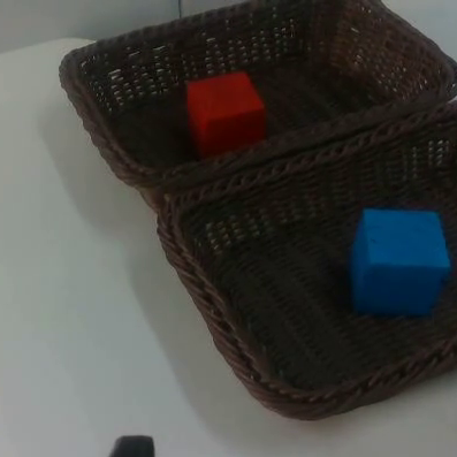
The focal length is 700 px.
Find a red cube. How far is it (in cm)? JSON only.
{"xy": [225, 111], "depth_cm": 53.9}
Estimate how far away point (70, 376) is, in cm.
47.2
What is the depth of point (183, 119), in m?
0.622
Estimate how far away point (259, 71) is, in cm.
65.9
